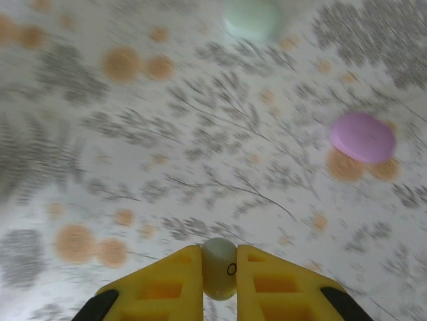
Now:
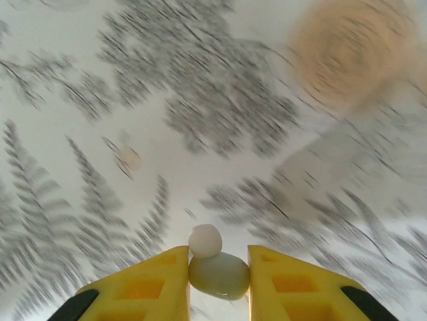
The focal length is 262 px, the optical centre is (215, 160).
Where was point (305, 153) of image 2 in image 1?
[113, 99]
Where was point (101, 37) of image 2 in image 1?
[36, 74]
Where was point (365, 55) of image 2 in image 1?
[125, 65]
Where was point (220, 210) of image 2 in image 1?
[87, 126]
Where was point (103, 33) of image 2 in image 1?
[37, 72]
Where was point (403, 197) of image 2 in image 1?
[148, 107]
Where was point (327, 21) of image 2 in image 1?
[111, 57]
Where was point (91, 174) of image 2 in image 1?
[35, 124]
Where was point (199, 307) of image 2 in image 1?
[85, 169]
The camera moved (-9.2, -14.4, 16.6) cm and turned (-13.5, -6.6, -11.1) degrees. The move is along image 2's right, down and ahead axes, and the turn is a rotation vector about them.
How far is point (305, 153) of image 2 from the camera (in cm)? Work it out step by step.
Same point in image 1: (113, 99)
Lens distortion: small
Corrected for the turn = (113, 99) rotated by (13.5, 6.6, 11.1) degrees = (159, 15)
Shift in x = 159 - 305 = -146 px
Pixels from centre = 159 - 215 = -56 px
Depth = (focal length · move right - pixels from centre · move ahead) / shift = (262 · (-9.2) - (-56) · 16.6) / (-146) = (-2410.4 - (-929.6)) / (-146) = -1480.8 / (-146) = 10.1 cm
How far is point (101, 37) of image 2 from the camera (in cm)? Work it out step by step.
Same point in image 1: (36, 74)
Lens distortion: small
Corrected for the turn = (36, 74) rotated by (13.5, 6.6, 11.1) degrees = (85, -26)
Shift in y = -26 - 37 = -63 px
Pixels from centre = -26 - 160 = -186 px
Depth = (focal length · move down - pixels from centre · move ahead) / shift = (262 · (-14.4) - (-186) · 16.6) / (-63) = (-3772.8 - (-3087.6)) / (-63) = -685.2 / (-63) = 10.9 cm
